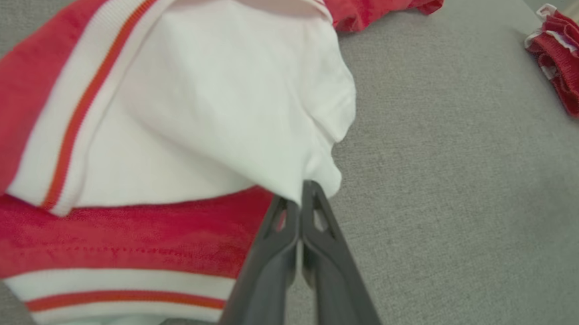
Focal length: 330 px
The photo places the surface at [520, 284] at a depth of 23.9 cm.
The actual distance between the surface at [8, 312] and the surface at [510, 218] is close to 31.6 cm.
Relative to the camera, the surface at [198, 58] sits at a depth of 11.4 cm.
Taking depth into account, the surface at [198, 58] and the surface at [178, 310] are 9.5 cm apart.
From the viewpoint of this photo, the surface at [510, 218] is 25.7 cm away.
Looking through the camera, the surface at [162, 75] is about 11.4 cm away.
